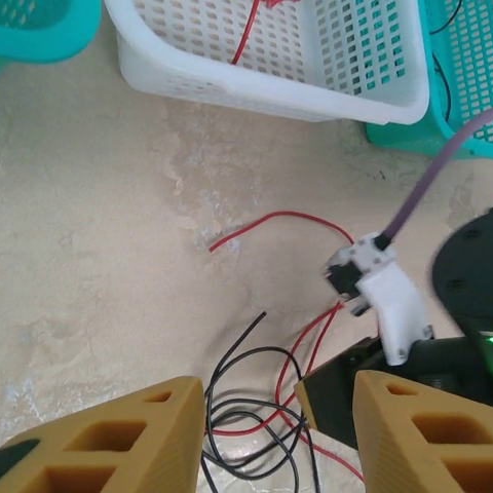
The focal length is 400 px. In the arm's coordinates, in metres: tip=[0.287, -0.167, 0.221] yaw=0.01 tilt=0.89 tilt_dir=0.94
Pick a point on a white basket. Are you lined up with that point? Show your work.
White basket: pixel (320, 61)
Where the gripper would land if lowered straight down: (82, 352)
Gap right in the image ≈ 0.186 m
Gap up in the image ≈ 0.277 m
Image right, in the arm's axes = (cos(yaw), sin(yaw)) = (cos(0.01), sin(0.01)) = (1.000, 0.010)
Image up, in the arm's axes = (-sin(yaw), cos(yaw)) = (-0.010, 1.000)
Move = gap right · image right + gap up · image up = 0.186 · (1.000, 0.010) + 0.277 · (-0.010, 1.000) = (0.183, 0.279) m
Goal = tip + move = (0.287, -0.167) + (0.183, 0.279) = (0.470, 0.112) m
Length of the move = √(0.183² + 0.279²) = 0.334 m
Lined up (within 0.02 m)? 0.334 ≥ 0.02, so no
